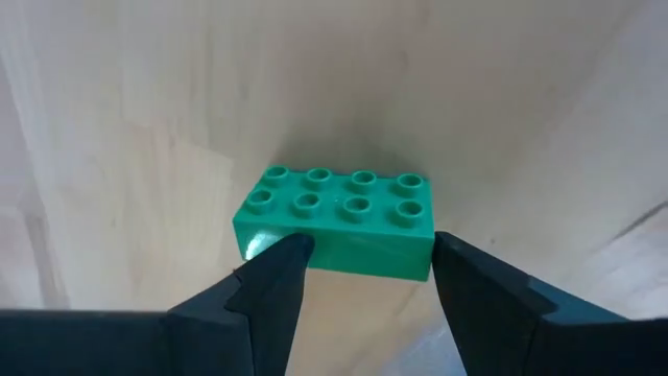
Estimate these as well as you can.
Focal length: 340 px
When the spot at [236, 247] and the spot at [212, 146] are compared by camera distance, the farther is the spot at [236, 247].
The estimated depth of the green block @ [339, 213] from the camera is eleven centimetres.
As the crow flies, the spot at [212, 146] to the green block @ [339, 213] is six centimetres.
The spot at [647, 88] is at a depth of ten centimetres.
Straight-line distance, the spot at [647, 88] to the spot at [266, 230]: thirteen centimetres.
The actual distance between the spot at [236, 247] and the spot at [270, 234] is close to six centimetres.
